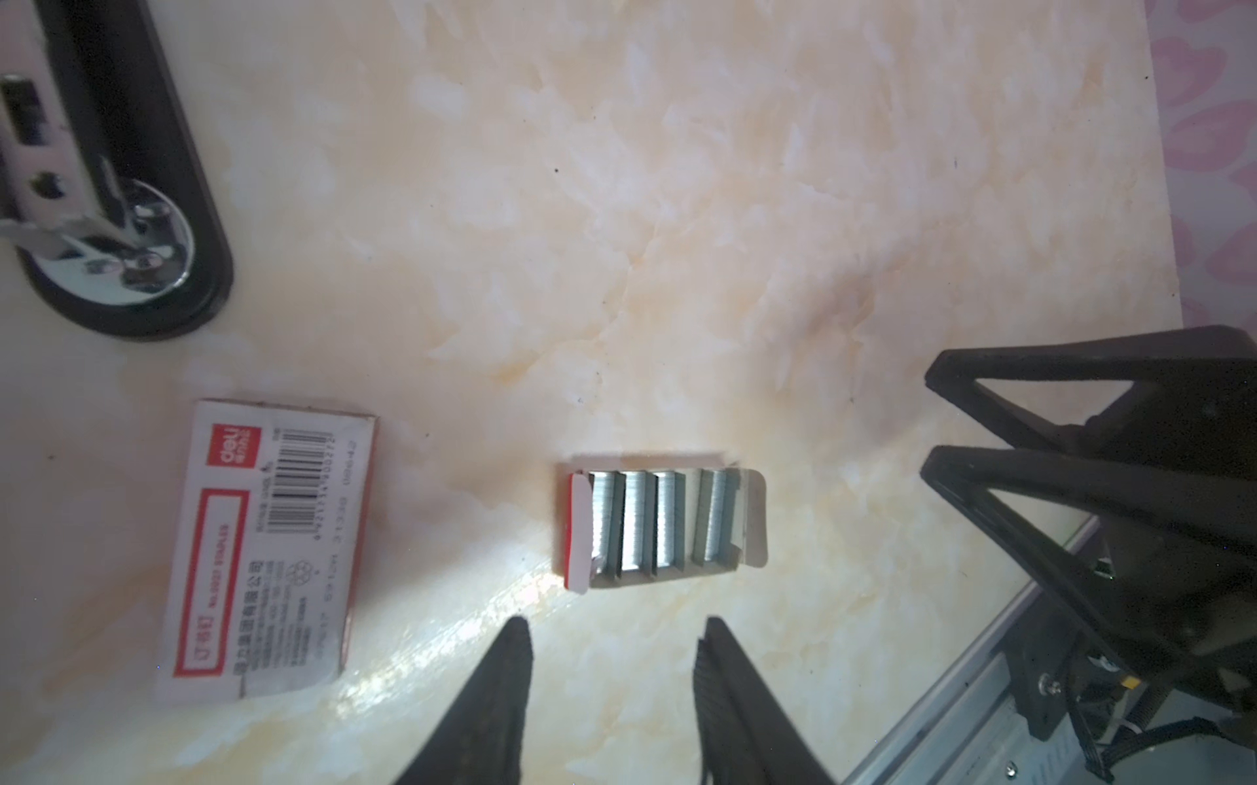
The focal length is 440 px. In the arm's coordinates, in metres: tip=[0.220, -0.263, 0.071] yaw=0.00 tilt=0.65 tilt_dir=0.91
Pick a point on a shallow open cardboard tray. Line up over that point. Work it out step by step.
Shallow open cardboard tray: at (751, 518)
Going straight down, the gripper lands at: (529, 552)
Offset right in the picture ≈ 0.096 m
Offset up in the picture ≈ 0.002 m
Picture right, in the arm's axes = (cos(yaw), sin(yaw)) = (cos(0.00), sin(0.00)) = (1.000, 0.000)
Picture up, in the arm's axes = (-sin(yaw), cos(yaw)) = (0.000, 1.000)
Move = offset right × picture right + offset up × picture up = 0.096 × (1.000, 0.000) + 0.002 × (0.000, 1.000) = (0.096, 0.002) m
Goal = tip + move = (0.220, -0.263) + (0.096, 0.002) = (0.316, -0.261) m
Distance to move = √(0.096² + 0.002²) = 0.096 m
Lined up to begin with (within 0.02 m)? 0.096 ≥ 0.02, so no
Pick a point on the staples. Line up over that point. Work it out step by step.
Staples: at (662, 524)
Going straight down, the gripper lands at: (529, 552)
Offset right in the picture ≈ 0.053 m
Offset up in the picture ≈ 0.003 m
Picture right, in the arm's axes = (cos(yaw), sin(yaw)) = (cos(0.00), sin(0.00)) = (1.000, 0.000)
Picture up, in the arm's axes = (-sin(yaw), cos(yaw)) = (0.000, 1.000)
Move = offset right × picture right + offset up × picture up = 0.053 × (1.000, 0.000) + 0.003 × (0.000, 1.000) = (0.053, 0.003) m
Goal = tip + move = (0.220, -0.263) + (0.053, 0.003) = (0.273, -0.260) m
Distance to move = √(0.053² + 0.003²) = 0.053 m
Lined up to begin with (within 0.02 m)? 0.053 ≥ 0.02, so no
